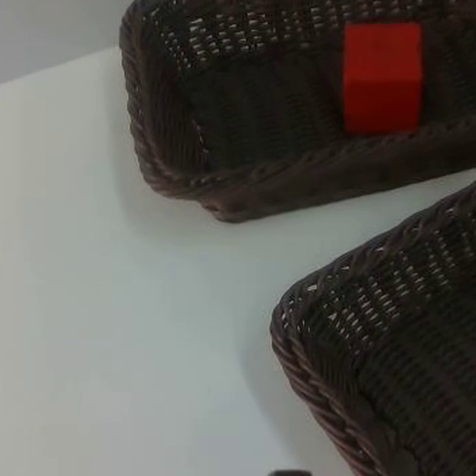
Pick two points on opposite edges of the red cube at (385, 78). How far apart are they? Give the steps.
Physical size ≈ 5.0 cm
Endpoints: (342, 78), (422, 78)
Size in pixels = 422 - 342 = 80 px
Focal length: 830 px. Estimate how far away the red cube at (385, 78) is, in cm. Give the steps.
Distance from the camera = focal length × physical size / size in pixels = 830 × 5.0 / 80 = 51.9 cm
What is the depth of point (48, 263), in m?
0.561
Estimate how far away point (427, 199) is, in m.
0.552
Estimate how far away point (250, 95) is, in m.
0.601
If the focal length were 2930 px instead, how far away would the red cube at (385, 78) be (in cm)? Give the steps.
Distance from the camera = focal length × physical size / size in pixels = 2930 × 5.0 / 80 = 183.1 cm
